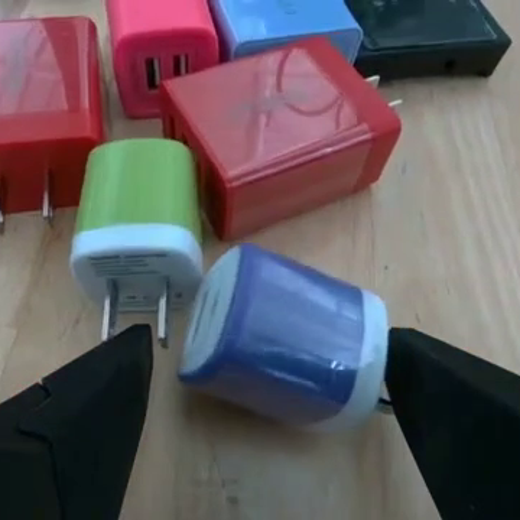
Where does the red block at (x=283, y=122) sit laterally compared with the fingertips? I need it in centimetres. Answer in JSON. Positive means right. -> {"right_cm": 0.7}
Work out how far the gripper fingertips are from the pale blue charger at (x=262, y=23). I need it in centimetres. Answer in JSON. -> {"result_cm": 10.5}
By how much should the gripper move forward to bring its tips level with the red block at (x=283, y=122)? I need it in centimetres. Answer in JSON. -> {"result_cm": 4.0}
